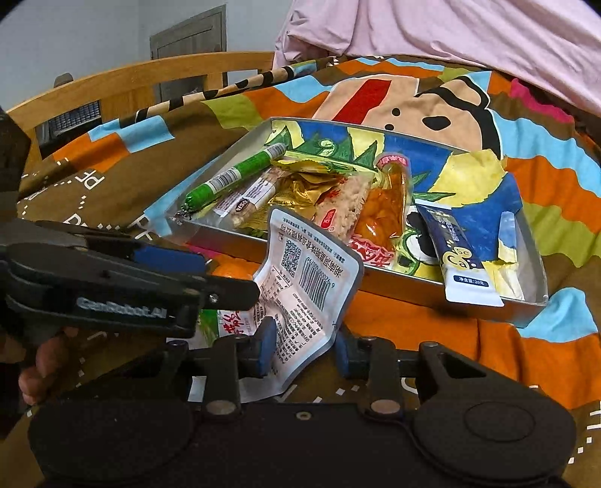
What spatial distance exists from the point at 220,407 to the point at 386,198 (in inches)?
8.96

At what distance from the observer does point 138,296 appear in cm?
8.7

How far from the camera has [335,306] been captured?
126 millimetres

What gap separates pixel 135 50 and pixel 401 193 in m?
2.422

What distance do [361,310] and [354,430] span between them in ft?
0.496

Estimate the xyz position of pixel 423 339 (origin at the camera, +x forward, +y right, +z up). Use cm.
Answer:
(17.5, 8.2, -5.6)

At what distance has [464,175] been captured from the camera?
0.313 meters

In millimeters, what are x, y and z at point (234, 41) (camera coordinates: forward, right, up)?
(1047, -345, 1066)

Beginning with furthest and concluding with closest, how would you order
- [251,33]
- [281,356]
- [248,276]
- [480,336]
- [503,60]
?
[251,33]
[503,60]
[248,276]
[480,336]
[281,356]

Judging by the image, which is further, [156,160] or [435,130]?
[435,130]

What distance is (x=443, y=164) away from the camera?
1.087 feet

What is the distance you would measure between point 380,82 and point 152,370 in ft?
1.664

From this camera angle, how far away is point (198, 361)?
0.081m

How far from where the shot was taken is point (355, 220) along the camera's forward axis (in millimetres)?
221

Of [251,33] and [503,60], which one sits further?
[251,33]

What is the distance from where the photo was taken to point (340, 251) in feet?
0.411

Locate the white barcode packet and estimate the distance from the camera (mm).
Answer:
[301,292], 149 mm

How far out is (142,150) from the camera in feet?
0.881
